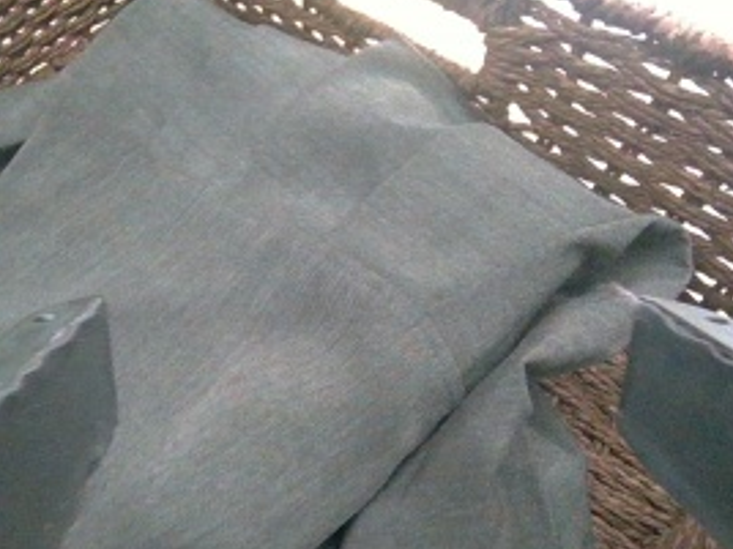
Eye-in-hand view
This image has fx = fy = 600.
Prompt: Let me know the depth of the basket near [693, 154].
[A] 0.132 metres
[B] 0.297 metres
[C] 0.198 metres
[D] 0.445 metres
Response: C

Prompt: how far away is point [559, 402] from the camera in this shot
[A] 0.112 metres
[B] 0.163 metres
[C] 0.236 metres
Response: C

Prompt: Point [102, 397] is how far from the camera?
[A] 0.058 metres
[B] 0.082 metres
Response: B

Prompt: How far does point [504, 263] lie from the point of view of this shot?
[A] 0.080 metres
[B] 0.173 metres
[C] 0.037 metres
[D] 0.017 metres
Response: B

Prompt: i need the depth for point [556, 50]
[A] 0.308 metres
[B] 0.206 metres
Response: B

